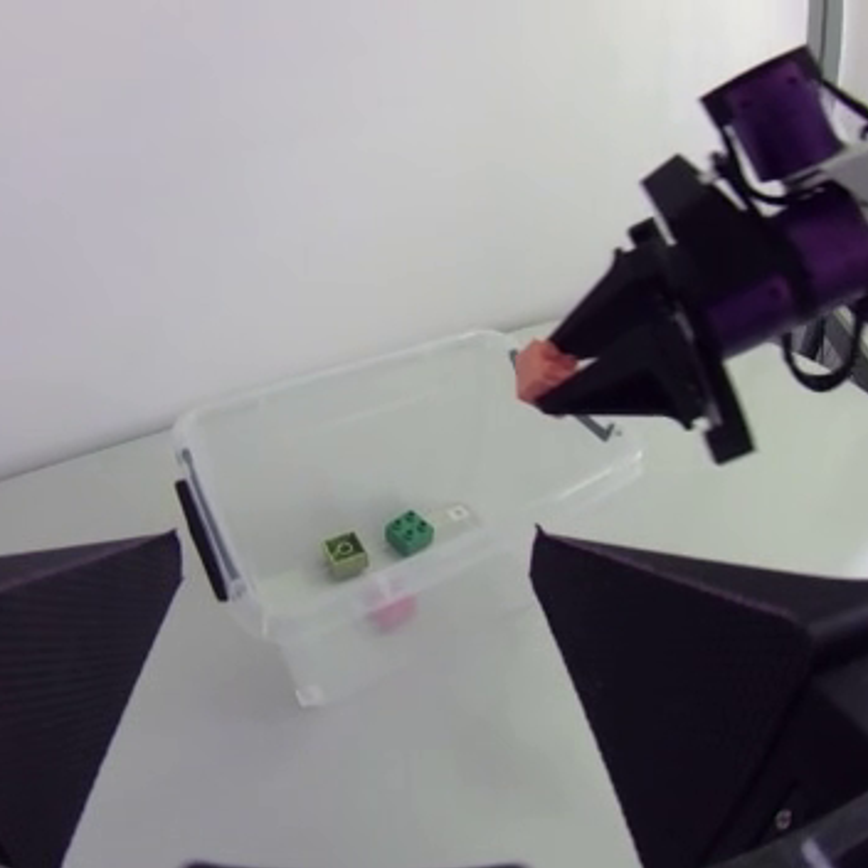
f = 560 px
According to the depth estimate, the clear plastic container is 51 centimetres from the camera.
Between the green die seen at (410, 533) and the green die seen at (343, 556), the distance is 6 centimetres.
